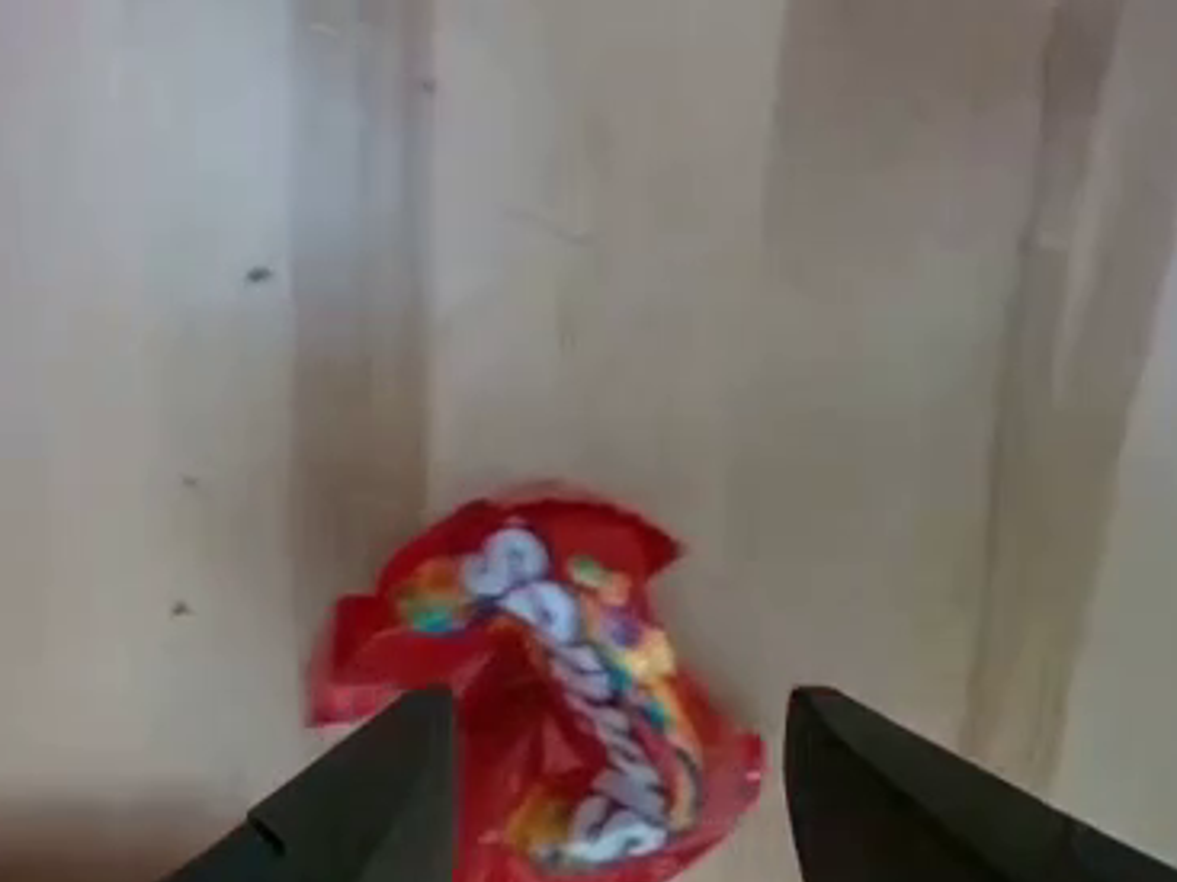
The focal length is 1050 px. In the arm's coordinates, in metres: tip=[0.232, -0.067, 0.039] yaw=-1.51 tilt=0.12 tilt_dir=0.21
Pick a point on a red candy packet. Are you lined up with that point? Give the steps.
Red candy packet: pixel (508, 617)
Where the gripper would land: (637, 675)
Offset right in the image ≈ -0.016 m
Offset up in the image ≈ 0.007 m
Image right, in the arm's axes = (cos(yaw), sin(yaw)) = (cos(-1.51), sin(-1.51)) = (0.061, -0.998)
Image up, in the arm's axes = (-sin(yaw), cos(yaw)) = (0.998, 0.061)
Move = offset right × image right + offset up × image up = -0.016 × (0.061, -0.998) + 0.007 × (0.998, 0.061) = (0.006, 0.016) m
New position = tip + move = (0.232, -0.067) + (0.006, 0.016) = (0.238, -0.051) m
Distance to move = √(0.006² + 0.016²) = 0.017 m
Lined up (within 0.02 m)? 0.017 < 0.02, so yes
